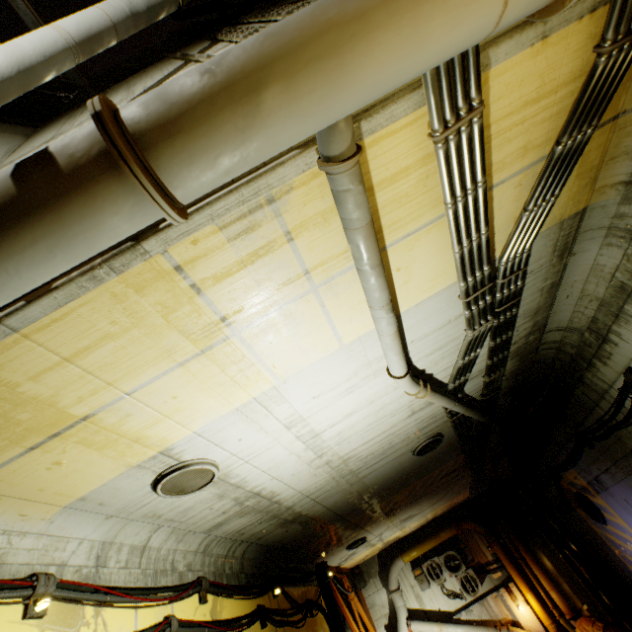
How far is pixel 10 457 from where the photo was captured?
2.97 metres

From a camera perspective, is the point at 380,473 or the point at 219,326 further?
the point at 380,473

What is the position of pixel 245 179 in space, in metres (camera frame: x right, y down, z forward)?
(-0.50, -0.97, 2.24)

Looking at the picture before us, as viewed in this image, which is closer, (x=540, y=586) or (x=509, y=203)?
(x=509, y=203)

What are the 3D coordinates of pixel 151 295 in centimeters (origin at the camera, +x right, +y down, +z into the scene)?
(-129, -16, 249)

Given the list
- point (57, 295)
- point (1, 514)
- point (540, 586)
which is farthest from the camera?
point (540, 586)

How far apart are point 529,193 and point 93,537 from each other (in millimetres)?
6793

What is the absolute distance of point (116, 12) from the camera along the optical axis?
17.5 ft

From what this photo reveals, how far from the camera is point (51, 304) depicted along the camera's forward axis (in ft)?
7.36

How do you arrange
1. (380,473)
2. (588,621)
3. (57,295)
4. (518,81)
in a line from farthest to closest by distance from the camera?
1. (588,621)
2. (380,473)
3. (518,81)
4. (57,295)

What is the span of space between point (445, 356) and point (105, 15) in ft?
25.8

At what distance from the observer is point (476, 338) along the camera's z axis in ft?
15.5

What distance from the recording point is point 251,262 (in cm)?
264

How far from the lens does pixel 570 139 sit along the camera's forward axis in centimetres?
300

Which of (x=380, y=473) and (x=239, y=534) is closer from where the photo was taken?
(x=239, y=534)

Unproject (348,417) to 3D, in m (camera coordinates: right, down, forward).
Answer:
(0.52, 1.63, 5.08)

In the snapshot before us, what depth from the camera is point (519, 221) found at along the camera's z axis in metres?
3.52

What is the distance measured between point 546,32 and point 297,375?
3.77 metres

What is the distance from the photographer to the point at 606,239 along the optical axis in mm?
4281

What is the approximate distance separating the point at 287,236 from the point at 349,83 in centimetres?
123

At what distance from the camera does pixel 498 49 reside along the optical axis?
7.58ft

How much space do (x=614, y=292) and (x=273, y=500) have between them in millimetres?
6667

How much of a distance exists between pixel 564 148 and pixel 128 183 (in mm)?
3721
